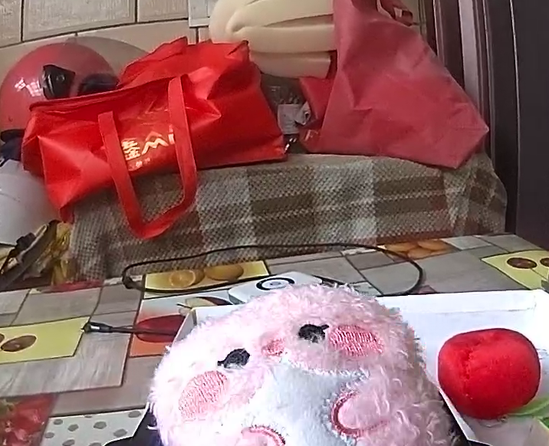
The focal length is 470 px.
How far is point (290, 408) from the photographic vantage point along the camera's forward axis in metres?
0.079

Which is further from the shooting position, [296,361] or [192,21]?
[192,21]

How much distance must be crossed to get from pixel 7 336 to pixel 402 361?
0.482 metres

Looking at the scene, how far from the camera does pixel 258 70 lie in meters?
0.788

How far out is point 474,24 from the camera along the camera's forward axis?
82.0 cm

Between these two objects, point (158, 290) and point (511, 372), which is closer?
point (511, 372)

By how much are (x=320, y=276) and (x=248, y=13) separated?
49.1 centimetres

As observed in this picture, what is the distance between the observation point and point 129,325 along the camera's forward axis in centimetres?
45.2

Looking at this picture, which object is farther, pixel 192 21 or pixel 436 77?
pixel 192 21

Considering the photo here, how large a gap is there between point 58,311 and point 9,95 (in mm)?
489

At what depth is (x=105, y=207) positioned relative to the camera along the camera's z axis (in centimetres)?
70.0

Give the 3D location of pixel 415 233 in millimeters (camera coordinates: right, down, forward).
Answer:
(226, 14, 739)

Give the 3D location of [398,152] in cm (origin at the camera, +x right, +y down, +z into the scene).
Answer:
(19.5, -11.5, 73.3)

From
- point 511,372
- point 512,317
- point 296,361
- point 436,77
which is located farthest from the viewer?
point 436,77

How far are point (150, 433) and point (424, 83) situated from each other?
2.422 feet

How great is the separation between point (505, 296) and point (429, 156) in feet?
1.295

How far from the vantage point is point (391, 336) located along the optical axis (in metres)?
0.091

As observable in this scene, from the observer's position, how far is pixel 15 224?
2.464 feet

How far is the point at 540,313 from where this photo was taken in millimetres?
347

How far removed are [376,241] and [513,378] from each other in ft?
1.671

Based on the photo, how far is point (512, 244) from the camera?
2.019ft

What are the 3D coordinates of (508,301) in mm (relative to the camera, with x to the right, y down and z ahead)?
(198, 62, 362)

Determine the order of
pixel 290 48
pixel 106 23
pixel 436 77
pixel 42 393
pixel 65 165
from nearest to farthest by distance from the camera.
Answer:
pixel 42 393
pixel 65 165
pixel 436 77
pixel 290 48
pixel 106 23
